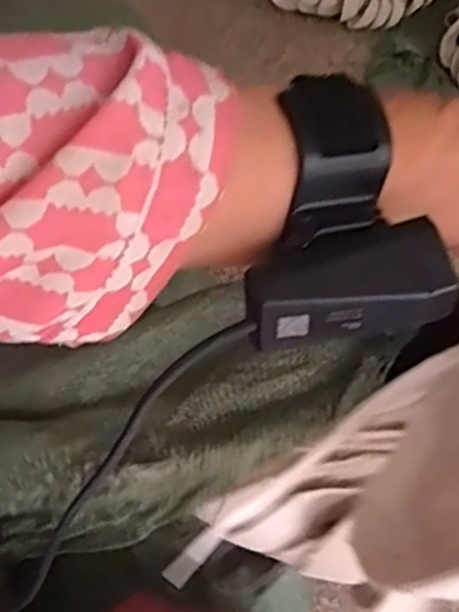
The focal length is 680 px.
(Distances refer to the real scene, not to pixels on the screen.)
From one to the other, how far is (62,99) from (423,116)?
13.1 centimetres

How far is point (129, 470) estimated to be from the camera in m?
0.357

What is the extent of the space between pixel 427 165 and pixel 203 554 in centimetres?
23.0

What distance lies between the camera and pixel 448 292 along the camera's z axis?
0.245 metres

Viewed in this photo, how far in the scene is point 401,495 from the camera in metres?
0.321

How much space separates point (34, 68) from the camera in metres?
0.211

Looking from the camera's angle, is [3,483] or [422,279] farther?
[3,483]

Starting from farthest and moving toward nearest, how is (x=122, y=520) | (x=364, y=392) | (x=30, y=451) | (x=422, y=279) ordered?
1. (x=122, y=520)
2. (x=30, y=451)
3. (x=364, y=392)
4. (x=422, y=279)

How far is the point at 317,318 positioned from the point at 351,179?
0.050 m

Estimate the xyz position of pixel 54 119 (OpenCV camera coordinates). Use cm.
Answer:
(-5.3, -5.4, 21.0)

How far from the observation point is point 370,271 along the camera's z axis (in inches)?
9.61

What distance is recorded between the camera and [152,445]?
355 millimetres

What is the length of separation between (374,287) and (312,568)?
244 mm

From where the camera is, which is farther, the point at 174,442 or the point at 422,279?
the point at 174,442

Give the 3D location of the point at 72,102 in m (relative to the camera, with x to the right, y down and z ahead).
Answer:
(-0.048, -0.060, 0.214)

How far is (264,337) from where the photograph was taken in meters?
0.247

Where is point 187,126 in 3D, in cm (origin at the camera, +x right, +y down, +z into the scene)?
(-1.4, -5.5, 22.8)

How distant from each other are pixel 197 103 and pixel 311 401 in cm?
18.4

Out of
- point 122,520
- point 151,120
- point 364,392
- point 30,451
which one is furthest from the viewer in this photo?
point 122,520

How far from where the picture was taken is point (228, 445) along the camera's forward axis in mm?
351

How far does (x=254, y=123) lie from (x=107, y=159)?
57mm

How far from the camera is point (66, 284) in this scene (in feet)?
0.733
